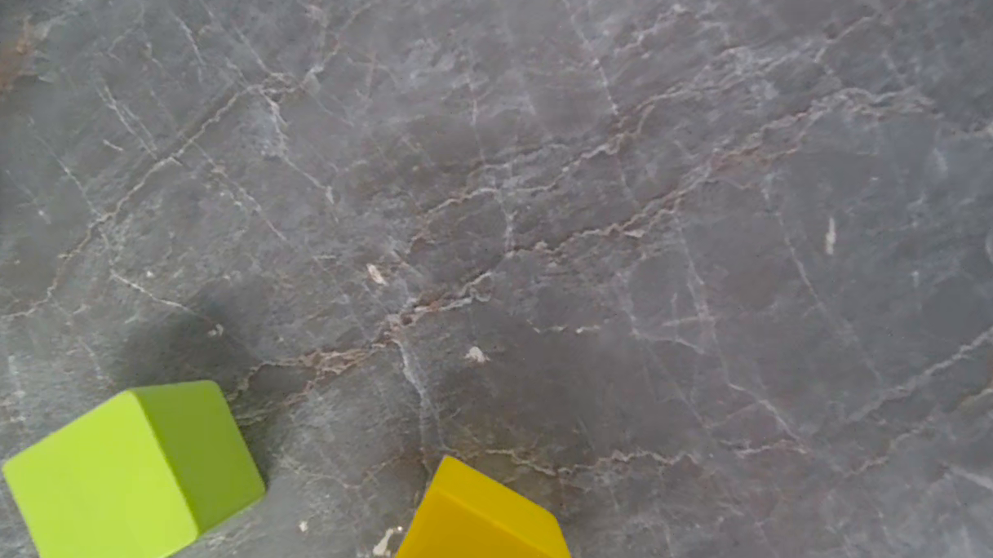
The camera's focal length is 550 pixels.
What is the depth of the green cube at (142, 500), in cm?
10.0
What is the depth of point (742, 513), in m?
0.129
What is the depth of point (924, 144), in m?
0.129
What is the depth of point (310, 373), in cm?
13.3
